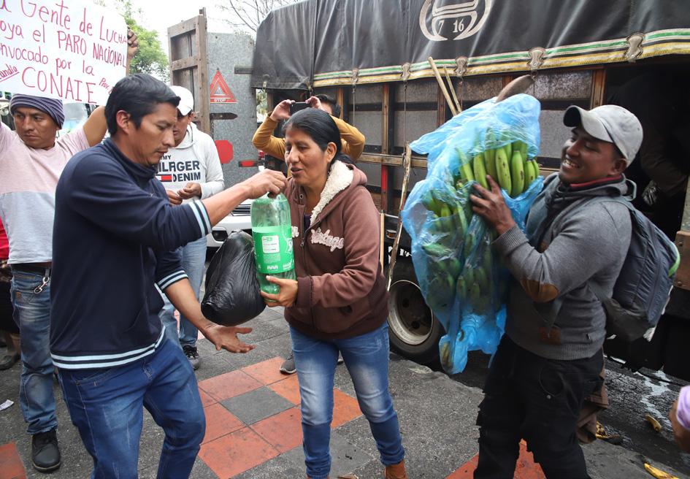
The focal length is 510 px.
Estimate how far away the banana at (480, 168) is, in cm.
202.1
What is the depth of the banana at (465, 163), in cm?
202.3
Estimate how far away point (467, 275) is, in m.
2.139
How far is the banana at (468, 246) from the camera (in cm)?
208.0
